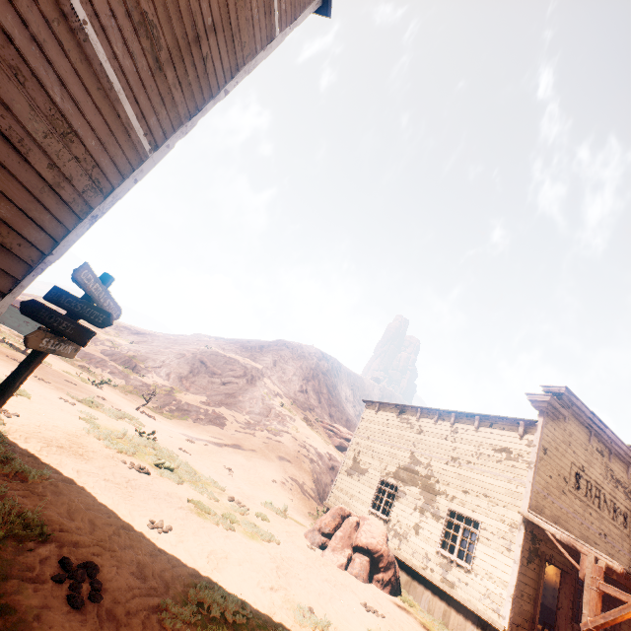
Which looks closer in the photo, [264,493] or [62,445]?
[62,445]

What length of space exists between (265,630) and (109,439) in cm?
791

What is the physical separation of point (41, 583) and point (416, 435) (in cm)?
1469

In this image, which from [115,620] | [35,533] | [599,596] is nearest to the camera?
[115,620]

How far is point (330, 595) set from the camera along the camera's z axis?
7.57 m

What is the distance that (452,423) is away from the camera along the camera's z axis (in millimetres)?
14062

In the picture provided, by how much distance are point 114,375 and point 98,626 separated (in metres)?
35.7

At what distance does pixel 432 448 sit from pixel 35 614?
46.5 feet

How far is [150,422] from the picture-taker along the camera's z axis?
19484mm

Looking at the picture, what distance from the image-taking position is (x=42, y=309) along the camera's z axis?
4.80m

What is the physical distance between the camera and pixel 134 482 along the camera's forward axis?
25.9 ft

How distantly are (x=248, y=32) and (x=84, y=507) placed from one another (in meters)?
8.70

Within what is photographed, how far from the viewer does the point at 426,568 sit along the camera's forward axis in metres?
11.5

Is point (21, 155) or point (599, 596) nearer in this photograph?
point (21, 155)

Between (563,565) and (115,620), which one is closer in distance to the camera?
(115,620)

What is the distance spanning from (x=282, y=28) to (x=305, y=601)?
11.8 metres

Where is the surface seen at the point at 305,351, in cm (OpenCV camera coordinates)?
(-214, 745, 6531)

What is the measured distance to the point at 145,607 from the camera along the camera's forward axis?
384 cm

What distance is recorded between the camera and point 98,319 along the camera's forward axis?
477 cm

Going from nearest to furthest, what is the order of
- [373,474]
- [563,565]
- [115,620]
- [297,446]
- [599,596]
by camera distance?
[115,620] < [599,596] < [563,565] < [373,474] < [297,446]

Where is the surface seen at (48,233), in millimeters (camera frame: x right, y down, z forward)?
(-3361, -1038, 3977)

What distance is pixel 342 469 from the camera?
18.1 m

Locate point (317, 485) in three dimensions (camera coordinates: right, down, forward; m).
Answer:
(0.20, 14.13, 26.20)
